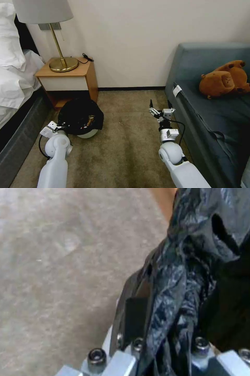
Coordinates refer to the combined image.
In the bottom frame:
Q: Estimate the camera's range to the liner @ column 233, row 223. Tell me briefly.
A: 111 mm.
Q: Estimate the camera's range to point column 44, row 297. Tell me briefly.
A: 354 mm.
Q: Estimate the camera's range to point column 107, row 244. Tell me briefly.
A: 444 mm.
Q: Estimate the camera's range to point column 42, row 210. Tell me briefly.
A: 403 mm.
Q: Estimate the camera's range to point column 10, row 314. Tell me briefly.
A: 325 mm.
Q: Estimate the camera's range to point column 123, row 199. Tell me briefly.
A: 504 mm.
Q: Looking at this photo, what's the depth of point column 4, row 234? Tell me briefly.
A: Looks like 360 mm.
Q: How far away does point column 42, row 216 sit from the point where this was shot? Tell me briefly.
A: Its depth is about 400 mm.
